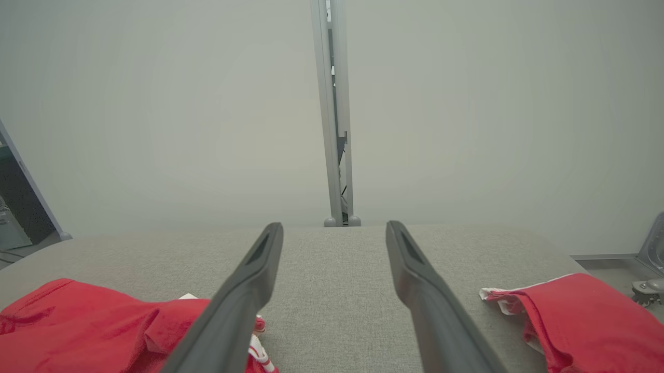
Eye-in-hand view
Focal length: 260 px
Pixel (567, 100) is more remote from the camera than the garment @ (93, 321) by 13.6 inches.
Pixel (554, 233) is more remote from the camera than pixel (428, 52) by 7.0 inches.
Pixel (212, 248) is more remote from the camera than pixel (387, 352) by 8.2 inches.
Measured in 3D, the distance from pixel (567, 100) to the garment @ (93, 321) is 38.9 inches.
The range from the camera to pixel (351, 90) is 25.6 inches.
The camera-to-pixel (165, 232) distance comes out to 21.7 inches.
